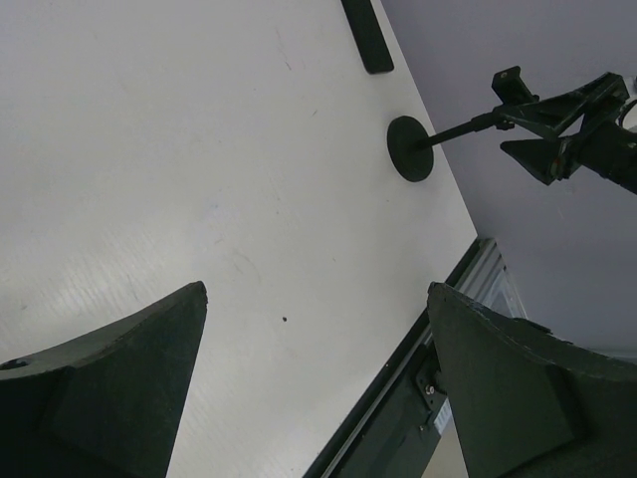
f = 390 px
Would the spot at 525,361 be more than 10 centimetres from the camera in this shot? (yes/no)

no

From where this photo was taken, how far away is the spot at 531,218? Answer in a sentence.

The distance between the lens and the spot at 531,218 is 76.2 centimetres.

Looking at this photo, what's the depth of the spot at 56,116? Answer in a sentence.

The z-distance from the camera to the spot at 56,116 is 32.0 centimetres.

Tell me the distance from the camera to the spot at 481,94. Answer in a sentence.

The spot at 481,94 has a depth from the camera of 70.5 centimetres.

What is the distance between the camera and the spot at 289,227? Answer in a sentence.

The distance between the lens and the spot at 289,227 is 46.7 centimetres.

